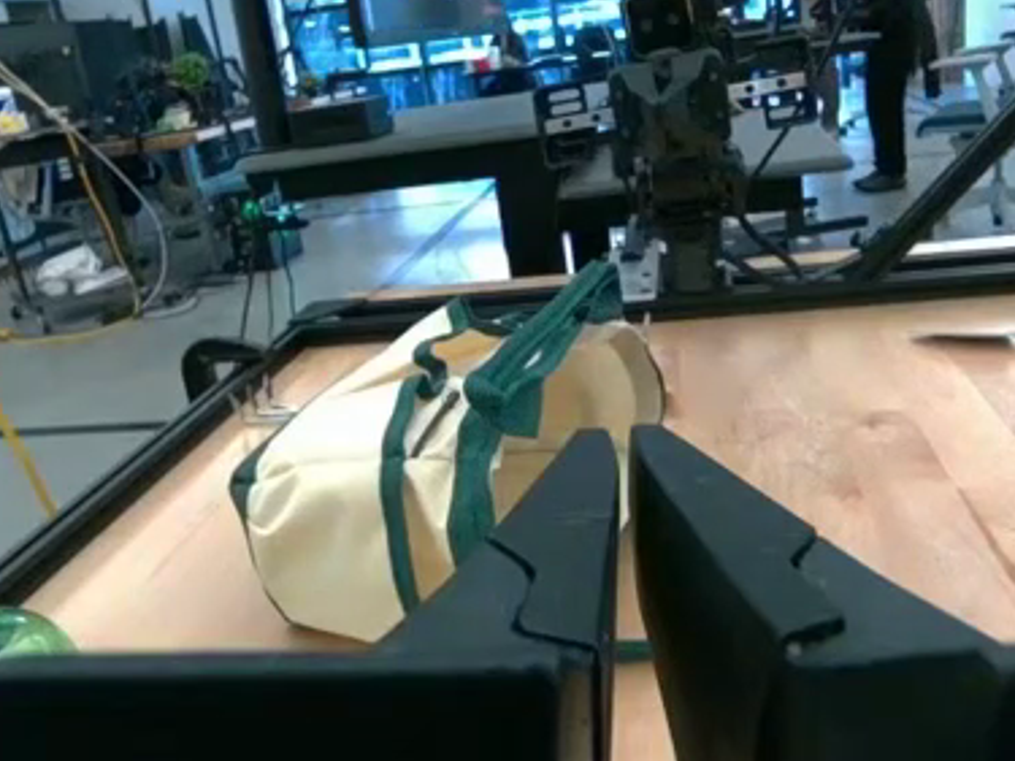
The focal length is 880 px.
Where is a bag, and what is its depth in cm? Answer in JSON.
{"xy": [380, 486], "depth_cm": 33.8}
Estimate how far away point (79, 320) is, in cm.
452.4
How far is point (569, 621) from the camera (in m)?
0.06
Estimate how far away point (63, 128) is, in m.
4.35
